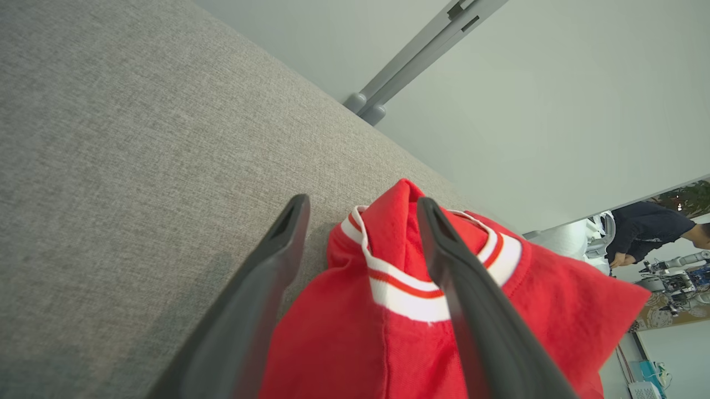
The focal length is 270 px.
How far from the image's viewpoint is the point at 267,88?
193mm

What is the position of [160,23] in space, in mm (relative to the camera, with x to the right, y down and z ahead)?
(-119, -103, 159)

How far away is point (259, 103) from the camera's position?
0.182m

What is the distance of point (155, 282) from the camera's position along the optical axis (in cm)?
10.7

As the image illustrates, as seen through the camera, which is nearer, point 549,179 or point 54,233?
point 54,233

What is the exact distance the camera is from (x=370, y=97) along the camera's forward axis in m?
0.585

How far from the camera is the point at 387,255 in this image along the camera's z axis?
121 mm

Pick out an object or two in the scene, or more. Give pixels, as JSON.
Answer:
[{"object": "garment", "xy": [355, 333]}, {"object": "person", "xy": [648, 227]}]

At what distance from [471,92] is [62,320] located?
2.084ft

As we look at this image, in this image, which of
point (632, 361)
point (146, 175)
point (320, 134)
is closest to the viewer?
point (146, 175)

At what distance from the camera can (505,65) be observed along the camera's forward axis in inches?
19.92

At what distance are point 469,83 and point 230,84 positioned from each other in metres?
0.508

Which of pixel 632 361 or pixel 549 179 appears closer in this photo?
pixel 549 179

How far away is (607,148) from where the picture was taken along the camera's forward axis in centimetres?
65.3

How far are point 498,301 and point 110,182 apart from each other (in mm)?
147

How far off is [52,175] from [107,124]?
0.103 feet

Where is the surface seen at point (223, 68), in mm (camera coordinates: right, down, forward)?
(-85, -80, 173)

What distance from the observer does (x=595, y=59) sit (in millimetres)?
477
